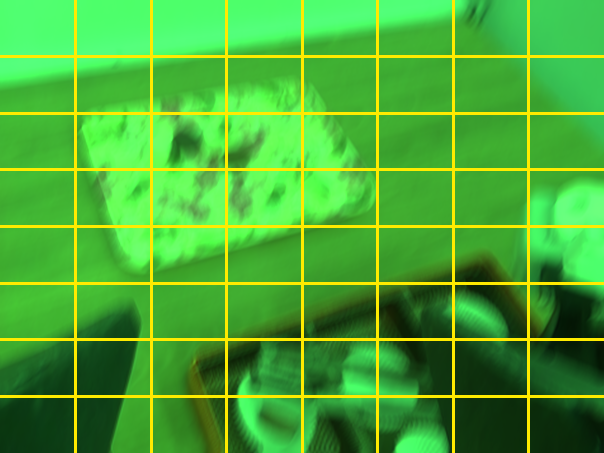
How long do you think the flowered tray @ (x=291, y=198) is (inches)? Estimated 11.7 inches.
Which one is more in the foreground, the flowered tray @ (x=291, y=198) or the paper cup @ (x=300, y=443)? The paper cup is the nearer one.
